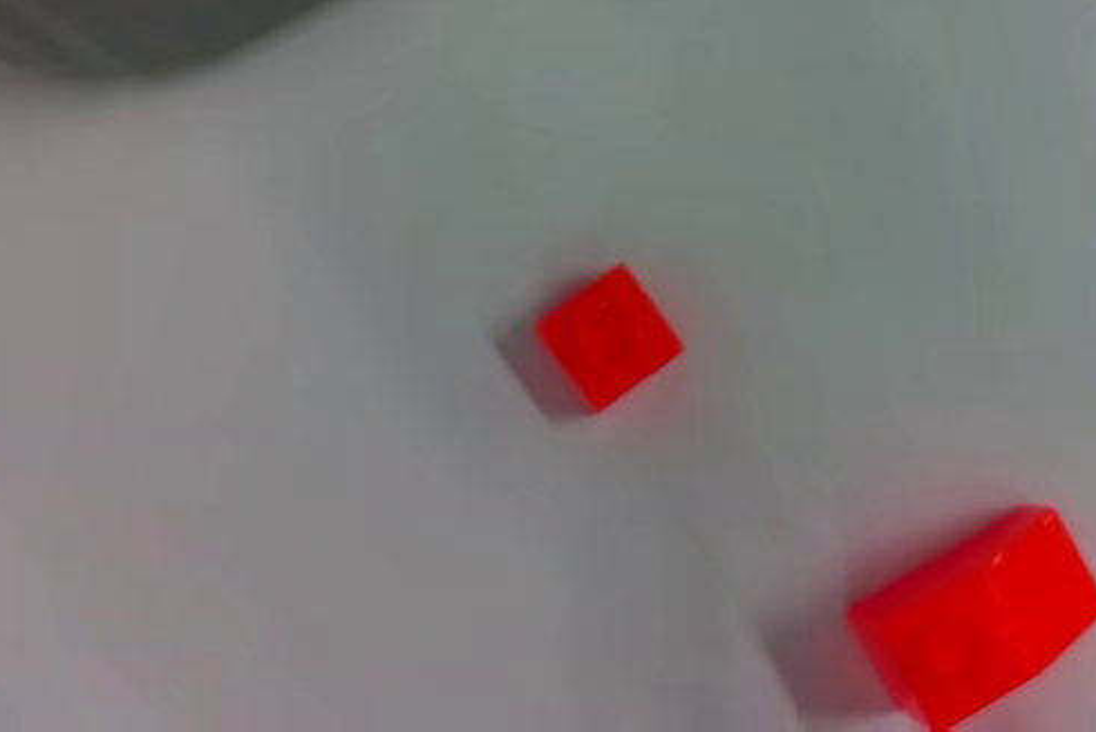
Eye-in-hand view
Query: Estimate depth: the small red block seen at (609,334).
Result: 18.7cm
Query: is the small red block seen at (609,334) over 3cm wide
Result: No
